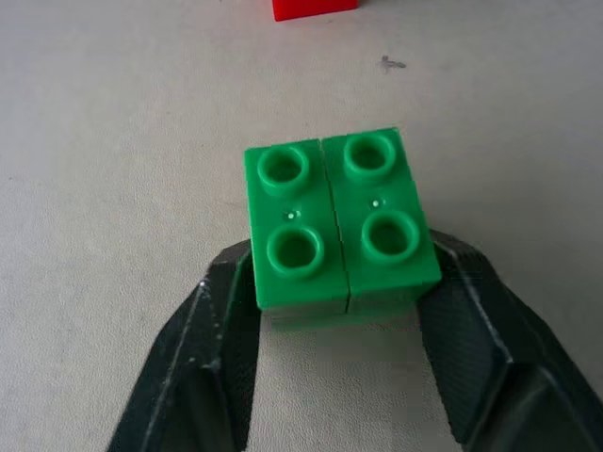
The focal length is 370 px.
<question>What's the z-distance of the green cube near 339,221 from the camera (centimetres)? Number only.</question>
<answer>7.5</answer>
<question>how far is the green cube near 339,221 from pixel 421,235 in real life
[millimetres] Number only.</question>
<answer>16</answer>
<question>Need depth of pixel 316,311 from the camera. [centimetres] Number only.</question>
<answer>7.9</answer>
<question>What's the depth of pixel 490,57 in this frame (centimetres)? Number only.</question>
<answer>13.3</answer>
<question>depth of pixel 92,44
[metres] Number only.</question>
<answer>0.147</answer>
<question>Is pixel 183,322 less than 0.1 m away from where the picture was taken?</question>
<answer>Yes</answer>
